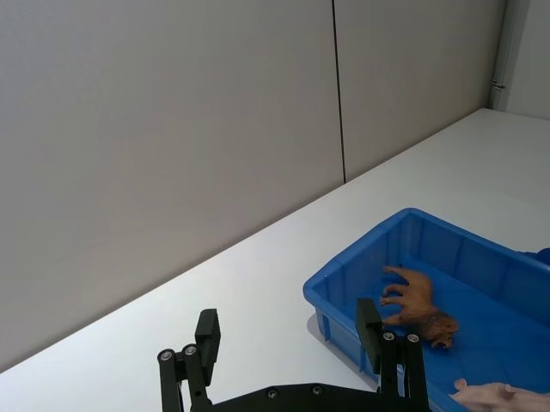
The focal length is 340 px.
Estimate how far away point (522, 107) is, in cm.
67.9
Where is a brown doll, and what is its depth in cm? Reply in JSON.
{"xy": [432, 324], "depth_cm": 30.9}
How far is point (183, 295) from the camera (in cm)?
42.3
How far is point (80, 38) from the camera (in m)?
0.308
